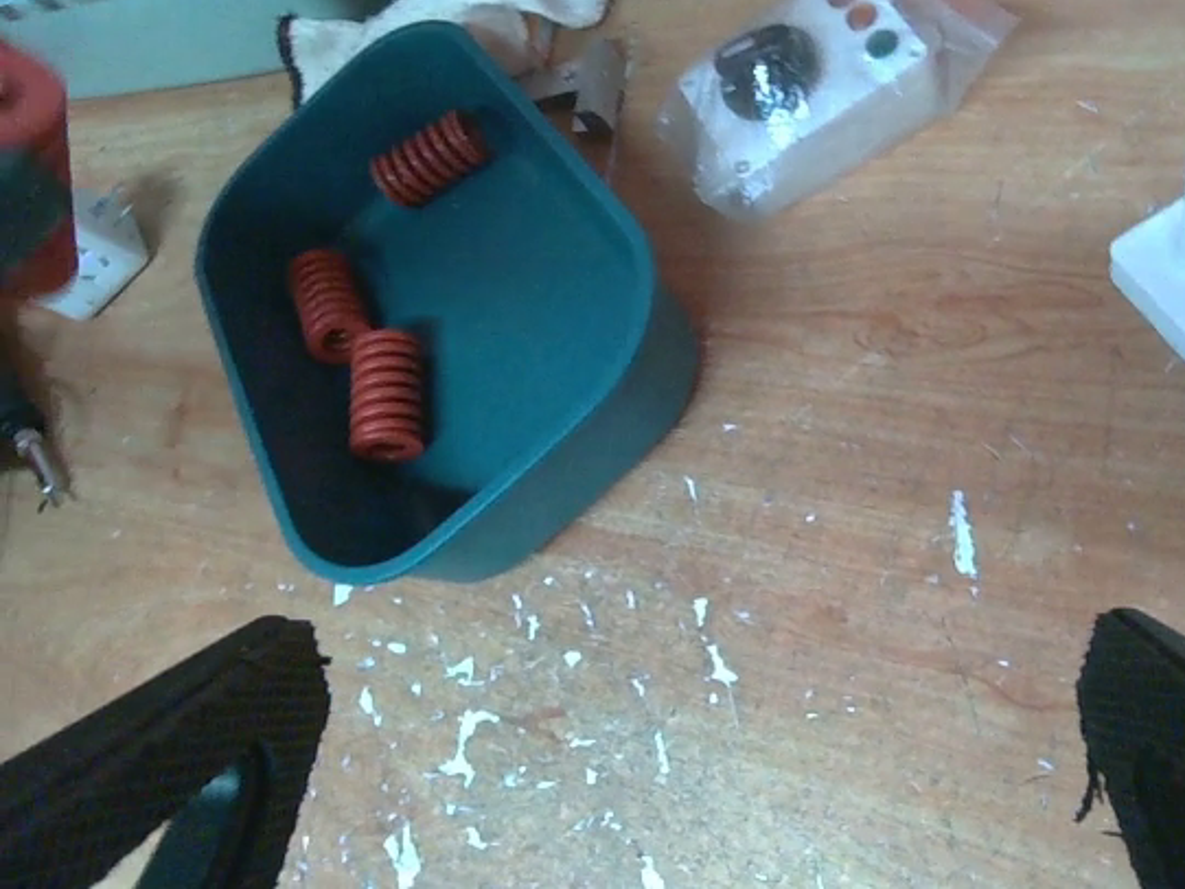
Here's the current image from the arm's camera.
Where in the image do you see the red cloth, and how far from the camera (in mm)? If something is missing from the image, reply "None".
None

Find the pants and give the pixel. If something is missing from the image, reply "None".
None

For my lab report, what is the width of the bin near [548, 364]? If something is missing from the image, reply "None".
About 164 millimeters.

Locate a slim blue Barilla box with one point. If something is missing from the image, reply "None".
None

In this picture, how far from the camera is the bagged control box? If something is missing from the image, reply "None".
About 311 millimeters.

